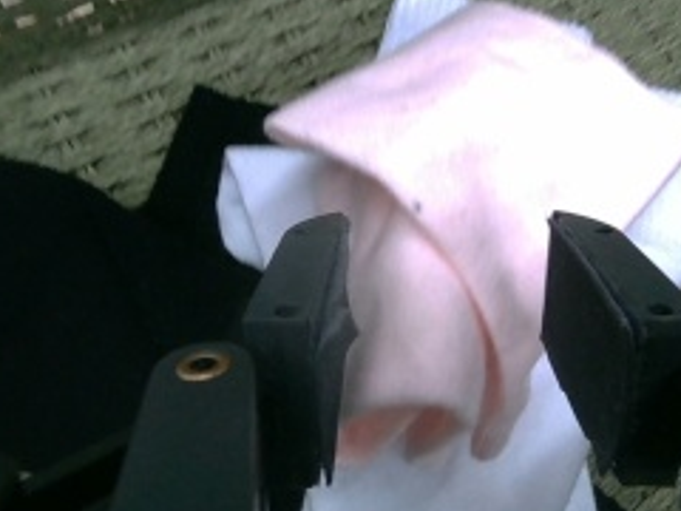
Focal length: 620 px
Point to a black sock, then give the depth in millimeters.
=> [12, 296], 175 millimeters
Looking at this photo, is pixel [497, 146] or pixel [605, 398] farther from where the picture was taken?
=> pixel [497, 146]
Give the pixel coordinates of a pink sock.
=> [483, 168]
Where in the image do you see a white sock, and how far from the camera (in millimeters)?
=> [455, 509], 148 millimeters
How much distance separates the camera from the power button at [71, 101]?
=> not found
